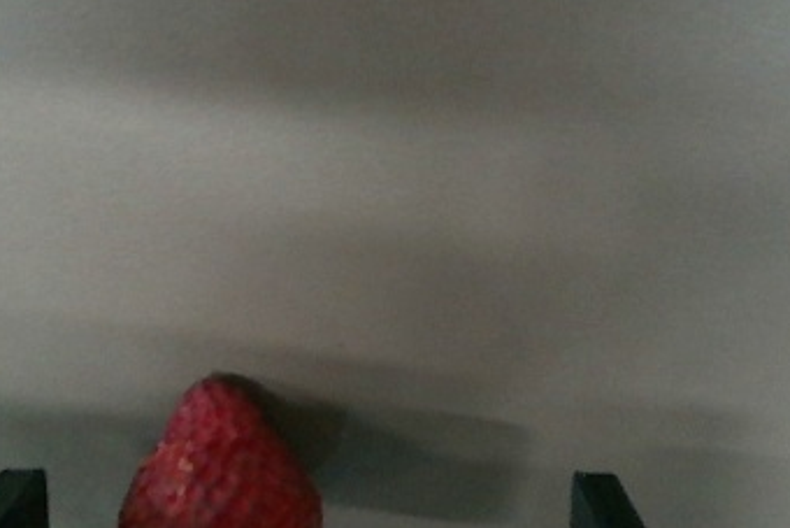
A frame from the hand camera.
Compute the distance between the fingertips and the strawberry at (224, 515). Roughly is fine. Write numbers in words.
Three centimetres
